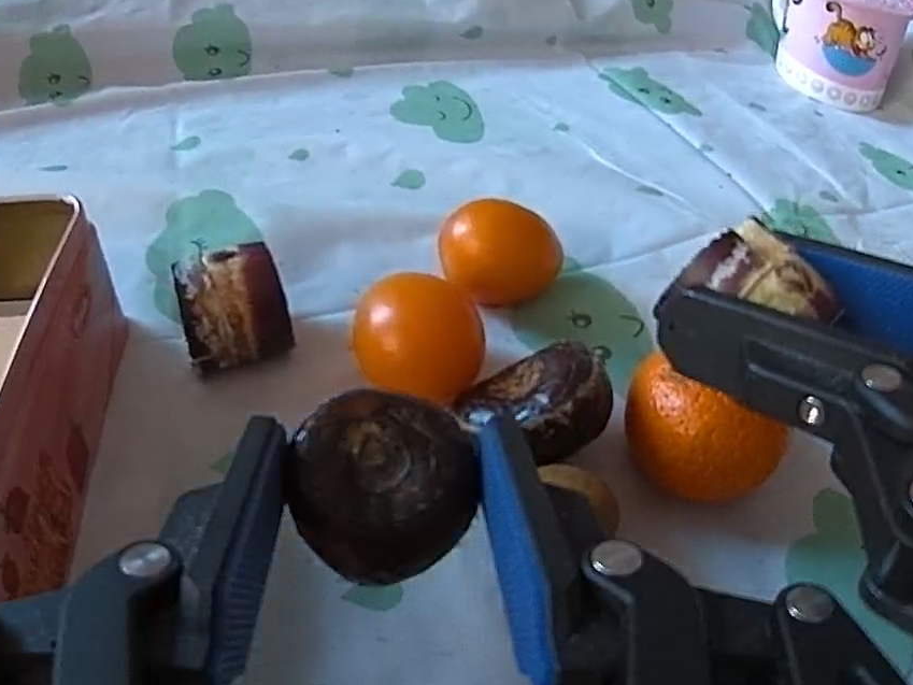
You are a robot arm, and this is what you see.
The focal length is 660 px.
(1) In image coordinates, must the pink cup move up or down to reach the dark brown round fruit located at column 385, row 486?
Solution: down
(2) To place the pink cup at the horizontal centre of the image, should we move it left or right?
Solution: left
(3) is the pink cup closer to the camera than the dark brown round fruit located at column 385, row 486 or farther? one word please
Solution: farther
(4) The dark brown round fruit located at column 385, row 486 stays put; if you carried the pink cup there, would you move it right or left across the image?
Solution: left
(5) Is the dark brown round fruit located at column 385, row 486 too wide to fit in the gripper, which opens to 5 cm?
Solution: no
